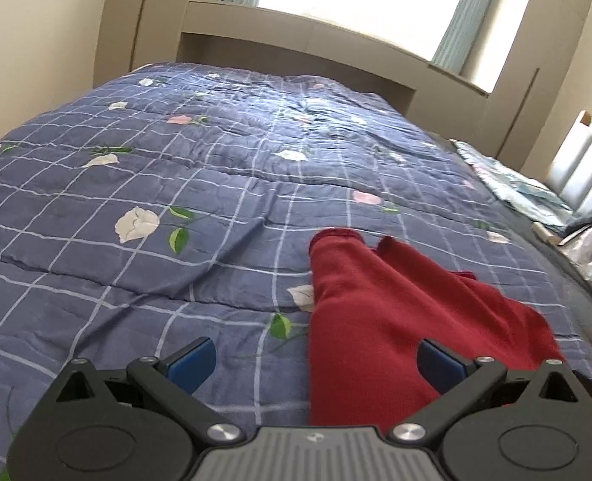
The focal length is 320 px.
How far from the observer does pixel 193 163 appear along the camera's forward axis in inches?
15.48

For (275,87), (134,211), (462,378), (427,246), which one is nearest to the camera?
(462,378)

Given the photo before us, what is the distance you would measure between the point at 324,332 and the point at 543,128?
2.383 m

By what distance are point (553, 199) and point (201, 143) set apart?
3.941 ft

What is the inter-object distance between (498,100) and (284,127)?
1.737m

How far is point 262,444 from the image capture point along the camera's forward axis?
5.4cm

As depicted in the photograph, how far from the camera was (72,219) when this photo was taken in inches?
9.77

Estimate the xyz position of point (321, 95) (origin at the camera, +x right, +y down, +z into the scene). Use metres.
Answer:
(0.078, -0.480, 0.965)

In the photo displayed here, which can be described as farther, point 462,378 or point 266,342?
point 266,342

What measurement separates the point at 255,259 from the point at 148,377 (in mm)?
199

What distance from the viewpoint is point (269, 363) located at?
194 mm

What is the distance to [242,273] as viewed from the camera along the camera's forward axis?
26.0cm

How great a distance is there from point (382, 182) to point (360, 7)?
6.597ft

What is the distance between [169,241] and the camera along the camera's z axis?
0.854 feet

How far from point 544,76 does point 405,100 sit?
104.8 centimetres

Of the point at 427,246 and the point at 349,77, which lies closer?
the point at 427,246

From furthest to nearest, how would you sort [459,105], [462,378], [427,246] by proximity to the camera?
[459,105] → [427,246] → [462,378]

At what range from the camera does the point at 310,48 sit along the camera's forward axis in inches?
57.80

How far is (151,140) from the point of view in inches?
16.29

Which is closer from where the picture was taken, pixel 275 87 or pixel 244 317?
pixel 244 317

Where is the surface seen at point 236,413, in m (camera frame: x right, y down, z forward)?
(-0.036, 0.098, 0.160)

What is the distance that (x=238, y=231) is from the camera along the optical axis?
296mm

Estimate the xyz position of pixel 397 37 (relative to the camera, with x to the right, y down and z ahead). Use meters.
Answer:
(0.689, -1.461, 1.826)
